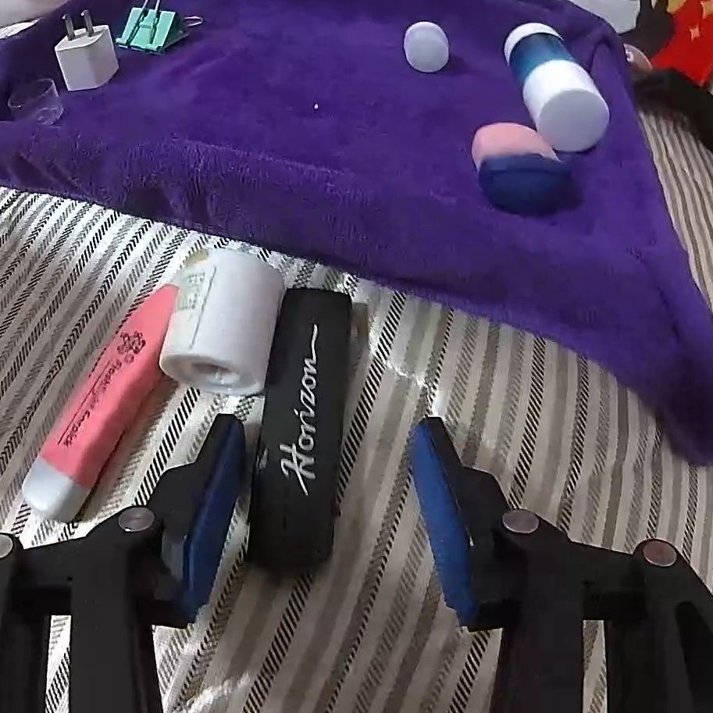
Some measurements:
Camera's view: is leftward or rightward the way to push the small white cap @ (x=426, y=47) so it ends up touching the white tube? Format: JSON -> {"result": "leftward"}
Scanning the image column by column from right to left, which do you reach first, the white charger or the small white cap @ (x=426, y=47)? Format: JSON -> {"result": "the small white cap"}
After a horizontal flip of the picture, would the white tube sit further to the left or right than the white charger? Format: JSON -> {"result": "left"}
Using a depth slice that isolates whichever of the white tube and the teal binder clip is nearer, would the slice exclude the teal binder clip? Format: JSON -> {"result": "yes"}
From the point of view of a person staring straight into this camera, is the teal binder clip toward their right or left? Format: JSON -> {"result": "right"}
Tapping the teal binder clip on its right edge sends it which way, away from the centre or toward the centre of the image? Format: JSON -> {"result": "away from the centre"}
